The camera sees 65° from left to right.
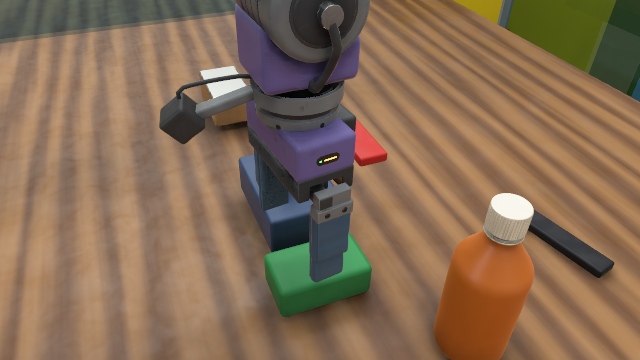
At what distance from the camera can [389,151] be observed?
2.435 feet

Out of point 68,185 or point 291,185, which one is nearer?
point 291,185

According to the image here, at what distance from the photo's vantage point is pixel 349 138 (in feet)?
1.196

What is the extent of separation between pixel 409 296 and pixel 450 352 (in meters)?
0.080

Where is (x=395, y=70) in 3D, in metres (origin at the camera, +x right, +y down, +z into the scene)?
(0.144, -0.208, 0.957)

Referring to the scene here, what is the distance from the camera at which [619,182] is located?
0.693 metres

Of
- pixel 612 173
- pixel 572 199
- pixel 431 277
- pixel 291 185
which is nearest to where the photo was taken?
pixel 291 185

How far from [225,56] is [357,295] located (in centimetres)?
63.1

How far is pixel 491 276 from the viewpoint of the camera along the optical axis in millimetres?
399

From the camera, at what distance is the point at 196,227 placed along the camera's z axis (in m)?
0.607

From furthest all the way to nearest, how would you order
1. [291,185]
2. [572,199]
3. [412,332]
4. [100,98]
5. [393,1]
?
[393,1]
[100,98]
[572,199]
[412,332]
[291,185]

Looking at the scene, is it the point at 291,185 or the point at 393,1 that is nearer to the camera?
the point at 291,185

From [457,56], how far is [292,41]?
2.567 feet

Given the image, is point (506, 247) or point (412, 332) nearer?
point (506, 247)

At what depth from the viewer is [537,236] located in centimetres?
60.3

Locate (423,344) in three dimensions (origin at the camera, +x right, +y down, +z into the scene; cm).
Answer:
(10.0, 15.9, 48.5)

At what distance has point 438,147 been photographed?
2.470 feet

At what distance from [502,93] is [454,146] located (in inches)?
8.23

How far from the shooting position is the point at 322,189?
376 mm

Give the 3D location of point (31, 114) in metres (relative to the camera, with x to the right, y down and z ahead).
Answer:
(-0.463, -0.105, 0.806)

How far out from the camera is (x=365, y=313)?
512 mm

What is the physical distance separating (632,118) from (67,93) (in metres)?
0.951

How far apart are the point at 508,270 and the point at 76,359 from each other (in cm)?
39.2
